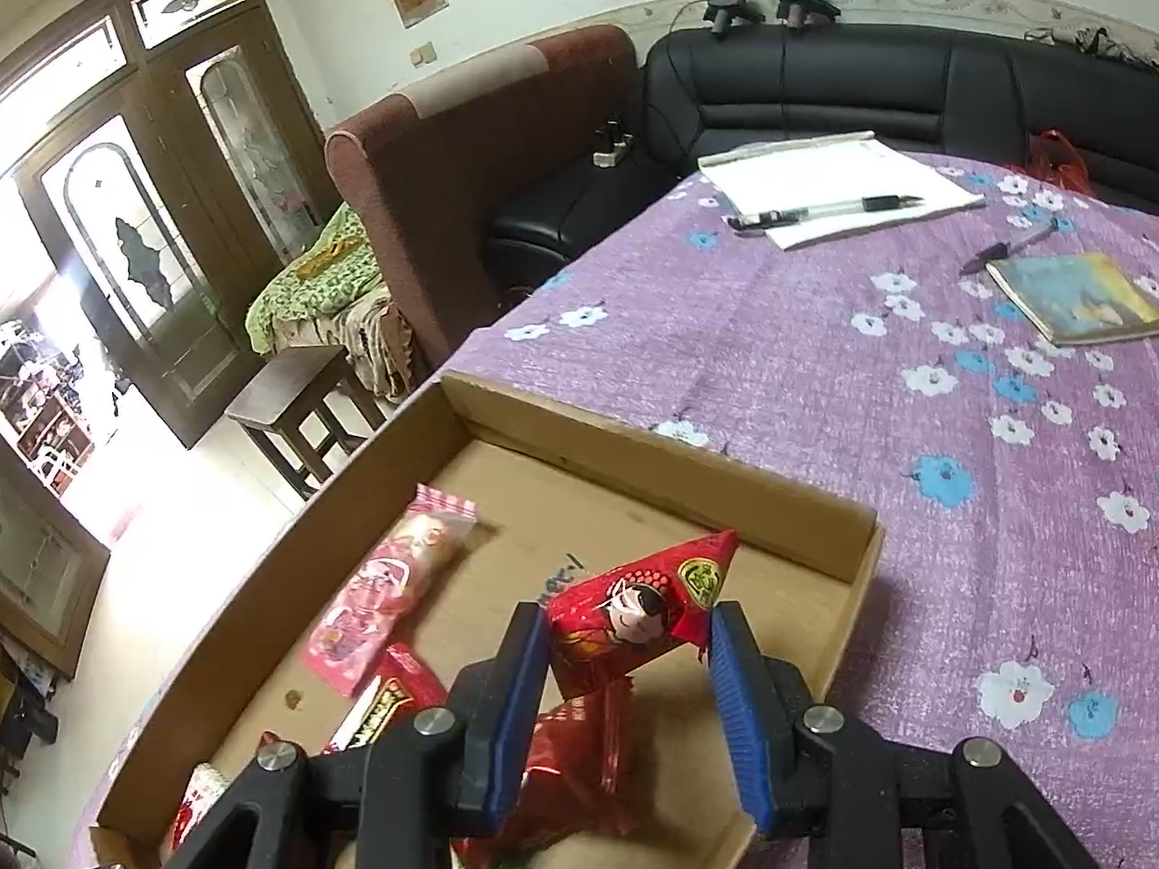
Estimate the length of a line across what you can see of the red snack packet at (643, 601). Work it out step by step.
Real span ~ 2.3 cm
Endpoints: (631, 562), (661, 654)
Apparent span = sqrt((661 - 631)**2 + (654 - 562)**2) = 97 px
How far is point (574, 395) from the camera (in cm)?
25.8
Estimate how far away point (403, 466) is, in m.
0.238
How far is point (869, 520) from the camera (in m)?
0.143
